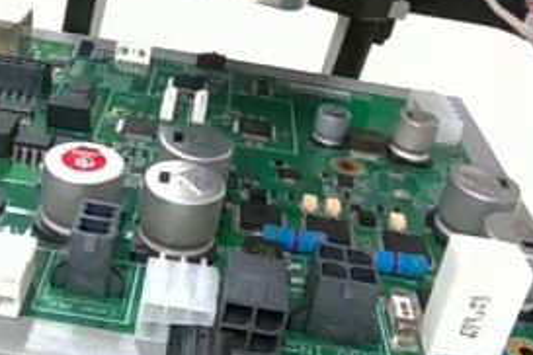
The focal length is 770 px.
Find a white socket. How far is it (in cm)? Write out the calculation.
Pixel: (184, 297)
Endpoints: (141, 299), (217, 306)
Apparent span = sqrt((217 - 141)^2 + (306 - 299)^2) = 76 px
Real span ≈ 1.4 cm
Distance = focal length * real span / apparent span = 770 * 1.4 / 76 = 14.2 cm
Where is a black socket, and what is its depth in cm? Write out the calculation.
Pixel: (256, 301)
Endpoints: (253, 252), (253, 354)
Apparent span = 354 - 252 = 102 px
Real span ≈ 1.9 cm
Distance = focal length * real span / apparent span = 770 * 1.9 / 102 = 14.3 cm
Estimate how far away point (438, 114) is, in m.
0.239
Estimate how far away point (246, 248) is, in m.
0.167
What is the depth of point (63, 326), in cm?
14.3
